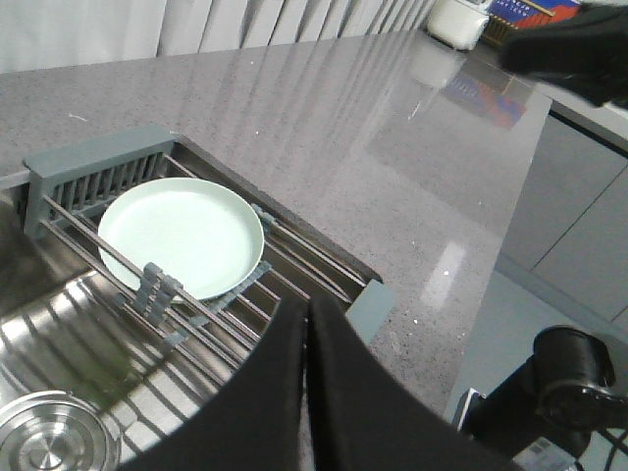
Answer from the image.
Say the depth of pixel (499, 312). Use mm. around 2216 millimetres
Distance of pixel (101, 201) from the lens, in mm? around 578 millimetres
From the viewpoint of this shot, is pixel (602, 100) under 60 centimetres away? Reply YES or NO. YES
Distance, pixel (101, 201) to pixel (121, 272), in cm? around 12.4 centimetres
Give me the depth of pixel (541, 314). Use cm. around 233.7 centimetres
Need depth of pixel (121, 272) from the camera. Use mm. around 496 millimetres
